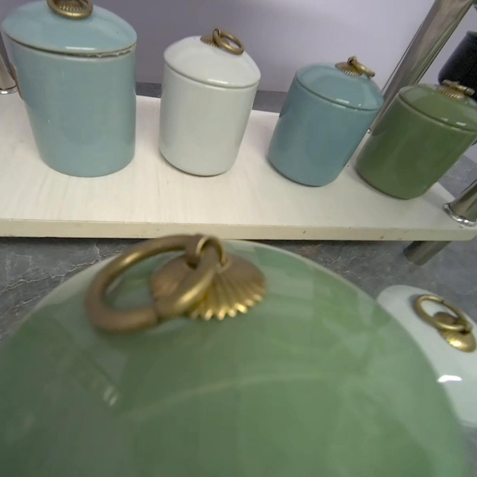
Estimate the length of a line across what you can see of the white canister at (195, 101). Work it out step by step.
Real span ~ 6.9 cm
Opposite edges: (161, 99), (252, 105)
Span in the image = sqrt((252 - 161)**2 + (105 - 99)**2) = 91 px
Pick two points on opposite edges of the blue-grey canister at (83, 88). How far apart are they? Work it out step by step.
Real span ~ 7.3 cm
Opposite edges: (19, 88), (134, 88)
Span in the image = 134 - 19 = 115 px
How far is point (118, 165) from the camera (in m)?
0.22
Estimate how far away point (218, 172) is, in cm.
23.8
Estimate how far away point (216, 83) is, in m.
0.18
